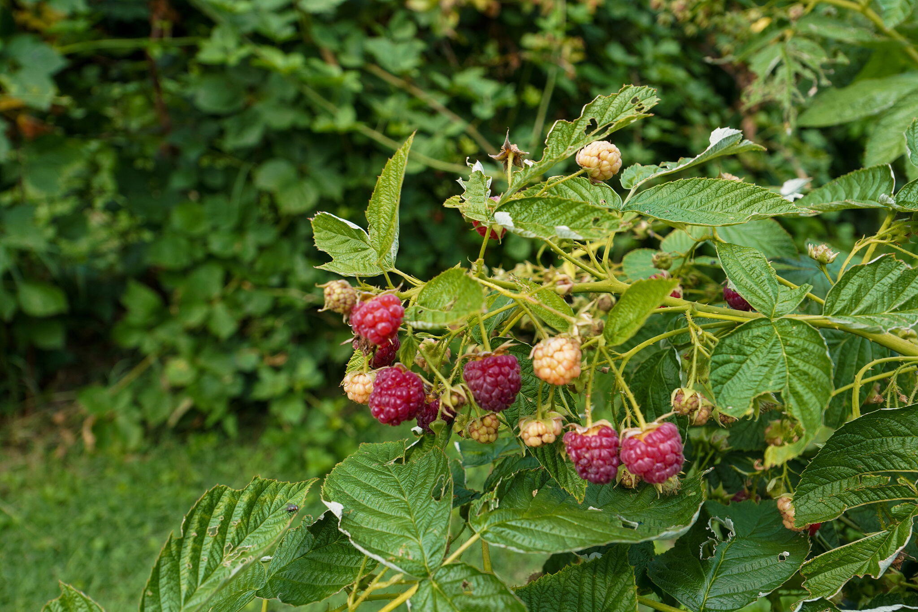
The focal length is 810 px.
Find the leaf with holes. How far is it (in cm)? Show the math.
Location: (585, 521)
Edges: (469, 518), (699, 508)
Apparent size = √((699 − 469)² + (518 − 508)²) = 230 px
Actual size ≈ 7.0 cm
Distance from the camera = focal length × actual size / apparent size = 810 × 7.0 / 230 = 24.7 cm
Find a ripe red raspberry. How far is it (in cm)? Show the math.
Location: (653, 451)
Edges: (621, 450), (681, 453)
Apparent size = √((681 − 621)² + (453 − 450)²) = 60 px
Actual size ≈ 1.7 cm
Distance from the camera = focal length × actual size / apparent size = 810 × 1.7 / 60 = 22.9 cm
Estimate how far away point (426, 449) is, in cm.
26.8
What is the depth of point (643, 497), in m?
0.265
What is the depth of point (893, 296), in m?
0.246
